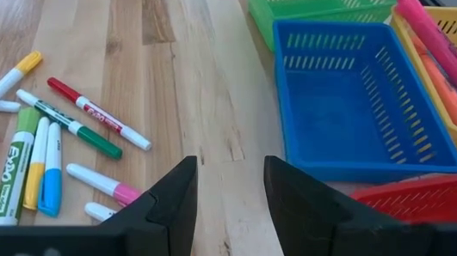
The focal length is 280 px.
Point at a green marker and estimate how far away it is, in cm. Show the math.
Pixel: (7, 207)
Edge pixels: (4, 164), (26, 170)
Apparent size = √((26 - 4)² + (170 - 164)²) = 23 px
Actual size ≈ 1.8 cm
Depth = focal length × actual size / apparent size = 280 × 1.8 / 23 = 21.9 cm
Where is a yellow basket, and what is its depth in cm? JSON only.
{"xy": [456, 20], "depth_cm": 28.1}
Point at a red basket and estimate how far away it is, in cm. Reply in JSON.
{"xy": [439, 198], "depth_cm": 20.1}
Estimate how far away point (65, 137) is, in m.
0.261
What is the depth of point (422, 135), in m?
0.216
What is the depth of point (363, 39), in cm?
27.5
